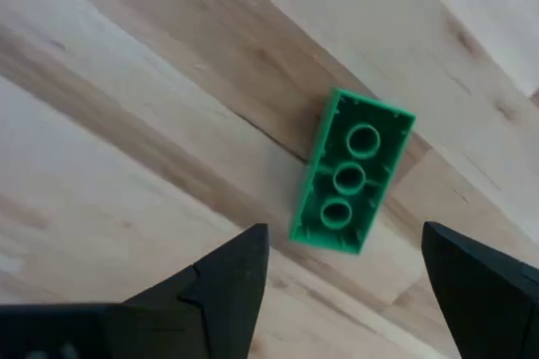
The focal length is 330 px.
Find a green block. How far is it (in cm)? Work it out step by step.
Pixel: (364, 131)
Opposite edges: (324, 246), (374, 100)
Apparent size = sqrt((374 - 324)^2 + (246 - 100)^2) = 154 px
Actual size ≈ 6.3 cm
Depth = focal length * actual size / apparent size = 330 * 6.3 / 154 = 13.5 cm
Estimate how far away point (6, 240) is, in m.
0.148
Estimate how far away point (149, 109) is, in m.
0.132
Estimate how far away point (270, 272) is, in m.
0.167
